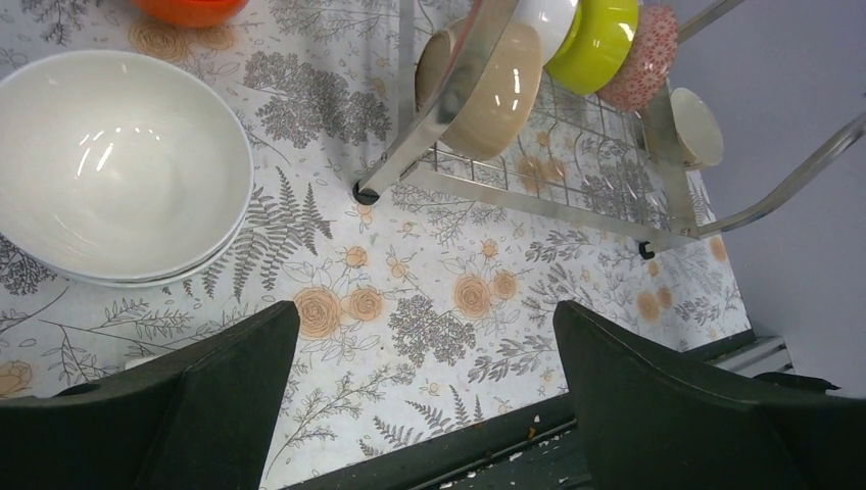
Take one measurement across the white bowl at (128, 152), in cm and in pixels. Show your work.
True span ≈ 11.6 cm
Edges: (126, 53), (126, 280)
Span in the image = 280 - 53 = 227 px
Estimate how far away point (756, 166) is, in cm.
68.7
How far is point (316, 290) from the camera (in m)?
0.338
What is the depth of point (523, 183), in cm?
48.3
